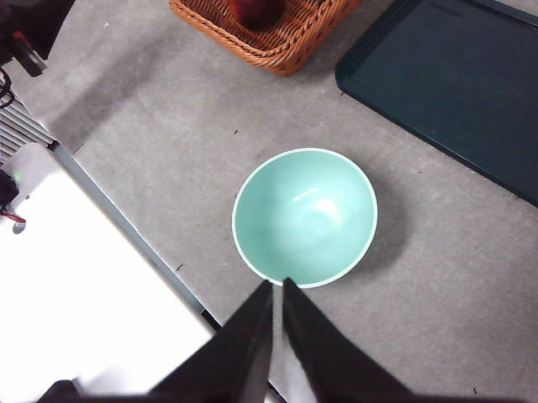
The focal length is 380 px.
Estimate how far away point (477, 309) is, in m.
0.30
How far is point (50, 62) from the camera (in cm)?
55.5
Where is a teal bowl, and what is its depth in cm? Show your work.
Location: (305, 216)
Opposite edges: (233, 206), (375, 227)
Size in pixels = sqrt((375 - 233)^2 + (227 - 206)^2) = 144 px
Physical size ≈ 12.4 cm
Distance from the camera = focal length * physical size / size in pixels = 380 * 12.4 / 144 = 32.7 cm
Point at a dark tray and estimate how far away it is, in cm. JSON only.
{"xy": [454, 83], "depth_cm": 36.5}
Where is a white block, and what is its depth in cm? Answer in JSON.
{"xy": [75, 285], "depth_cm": 40.6}
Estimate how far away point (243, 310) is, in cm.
9.8
